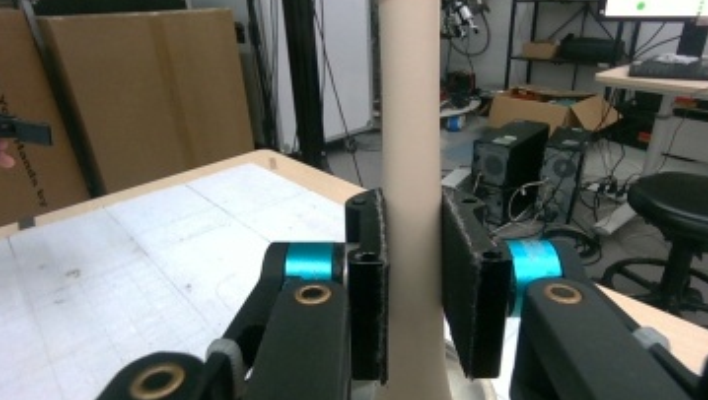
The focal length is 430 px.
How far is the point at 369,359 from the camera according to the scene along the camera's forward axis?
0.076 m

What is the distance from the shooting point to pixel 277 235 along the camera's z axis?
0.576 m

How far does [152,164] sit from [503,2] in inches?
103.90

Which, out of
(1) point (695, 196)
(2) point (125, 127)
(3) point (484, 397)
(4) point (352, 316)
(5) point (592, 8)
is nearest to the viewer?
(4) point (352, 316)

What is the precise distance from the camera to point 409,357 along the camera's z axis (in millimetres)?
90

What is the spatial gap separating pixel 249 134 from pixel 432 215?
7.548 ft

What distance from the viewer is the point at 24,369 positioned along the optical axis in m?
0.384

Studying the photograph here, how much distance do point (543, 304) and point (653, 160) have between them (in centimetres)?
203.2

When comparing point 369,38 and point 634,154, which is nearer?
point 634,154

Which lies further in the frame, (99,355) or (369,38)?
(369,38)

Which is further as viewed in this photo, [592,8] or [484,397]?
[592,8]

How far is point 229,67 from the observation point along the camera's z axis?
212.0 cm

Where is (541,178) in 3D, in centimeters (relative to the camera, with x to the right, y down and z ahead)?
(79.1, -9.1, 178.4)

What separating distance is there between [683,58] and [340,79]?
5.806 ft

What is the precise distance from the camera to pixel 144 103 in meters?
1.880

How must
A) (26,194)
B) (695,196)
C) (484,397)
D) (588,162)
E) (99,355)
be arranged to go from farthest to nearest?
(588,162), (26,194), (695,196), (99,355), (484,397)

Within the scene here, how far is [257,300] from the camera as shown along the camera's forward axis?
0.250 ft

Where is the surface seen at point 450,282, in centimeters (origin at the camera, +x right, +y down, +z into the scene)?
(2.0, 1.7, 8.6)

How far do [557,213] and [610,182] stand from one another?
461 millimetres

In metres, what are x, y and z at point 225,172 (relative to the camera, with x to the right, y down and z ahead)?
(-0.235, -0.050, 0.797)

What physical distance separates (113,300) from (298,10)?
1.239 m

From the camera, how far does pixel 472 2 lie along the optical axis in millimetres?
3078

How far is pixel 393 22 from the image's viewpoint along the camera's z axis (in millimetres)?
89
